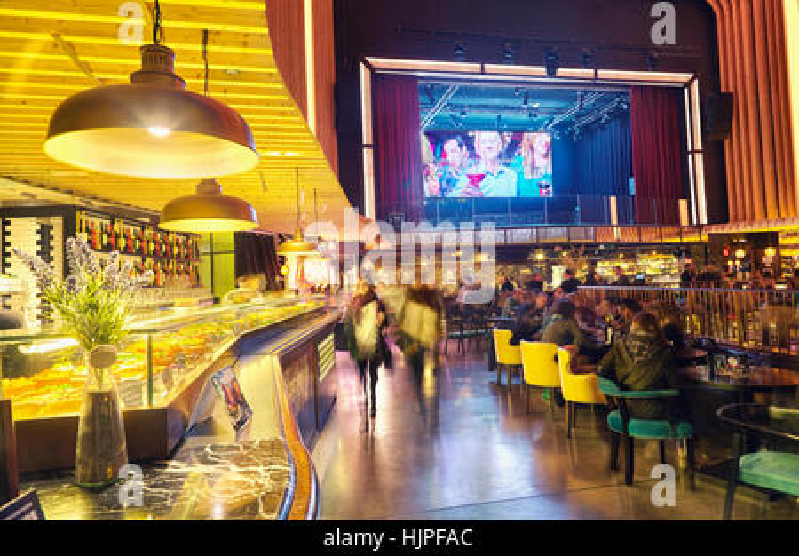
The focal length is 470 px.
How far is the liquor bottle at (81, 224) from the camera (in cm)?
646.5
